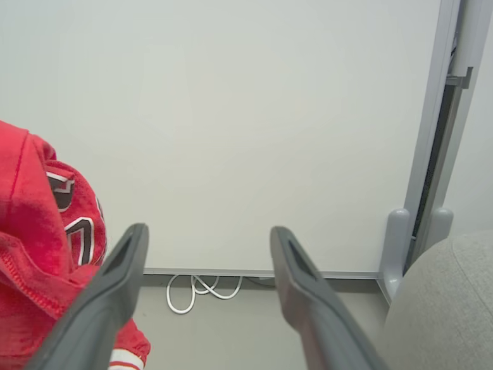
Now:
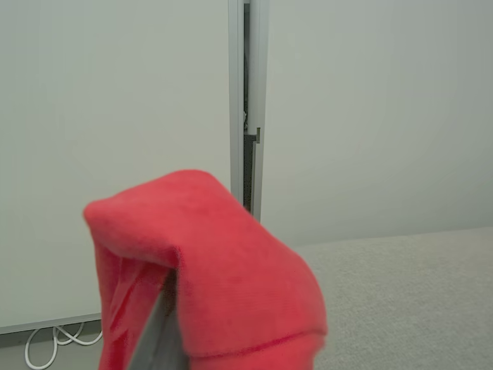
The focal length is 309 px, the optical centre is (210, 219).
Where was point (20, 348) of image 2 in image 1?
[161, 290]
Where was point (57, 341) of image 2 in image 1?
[195, 289]
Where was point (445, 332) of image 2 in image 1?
out of view
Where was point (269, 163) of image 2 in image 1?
[476, 117]
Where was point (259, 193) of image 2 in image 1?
[451, 156]
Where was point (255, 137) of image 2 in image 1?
[463, 80]
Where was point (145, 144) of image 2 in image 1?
[318, 87]
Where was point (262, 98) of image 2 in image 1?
[484, 26]
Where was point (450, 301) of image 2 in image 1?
out of view
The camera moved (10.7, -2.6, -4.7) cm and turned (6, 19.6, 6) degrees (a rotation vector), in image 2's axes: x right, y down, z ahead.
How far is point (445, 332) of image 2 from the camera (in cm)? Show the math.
In image 1: out of view, so can't triangulate
Depth ≈ 29.1 cm
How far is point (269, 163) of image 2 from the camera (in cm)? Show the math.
In image 1: (476, 117)
Lens distortion: too large to triangulate
Depth ≈ 70.3 cm
